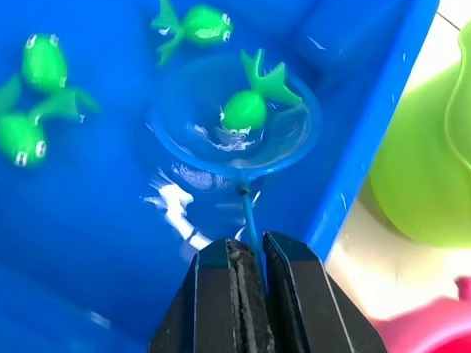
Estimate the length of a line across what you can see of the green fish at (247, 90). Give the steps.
True size: about 3.2 cm
Edge pixels: (225, 105), (285, 67)
Size in pixels = sqrt((285 - 225)^2 + (105 - 67)^2) = 71 px
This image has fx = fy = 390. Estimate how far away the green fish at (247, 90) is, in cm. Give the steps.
Distance from the camera = focal length * true size / size in pixels = 390 * 3.2 / 71 = 17.6 cm
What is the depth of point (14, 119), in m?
0.15
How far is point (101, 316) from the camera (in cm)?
16.0
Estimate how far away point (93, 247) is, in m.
0.16
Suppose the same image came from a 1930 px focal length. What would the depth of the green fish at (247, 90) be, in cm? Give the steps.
Distance from the camera = focal length * true size / size in pixels = 1930 * 3.2 / 71 = 87.0 cm
